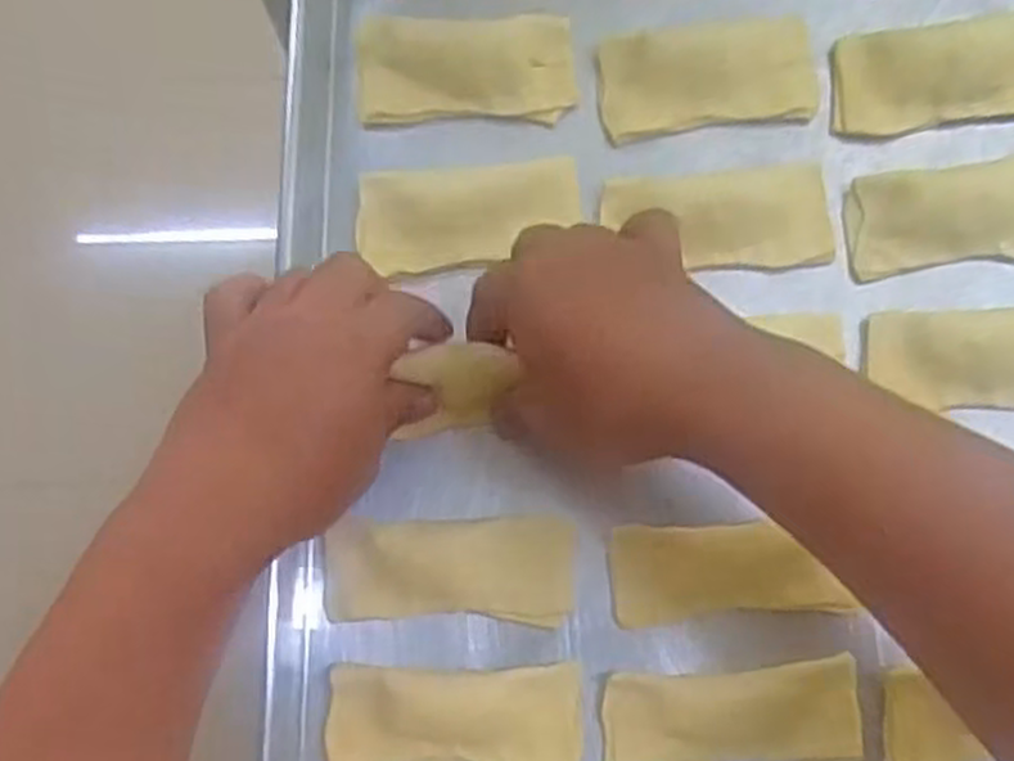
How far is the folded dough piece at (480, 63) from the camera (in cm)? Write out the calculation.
Endpoints: (356, 71), (575, 69)
Physical span: about 10.5 cm
Span in pixels = sqrt((575 - 356)^2 + (71 - 69)^2) = 219 px
Focal length: about 970 px
Distance from the camera = focal length * physical span / span in pixels = 970 * 10.5 / 219 = 46.5 cm
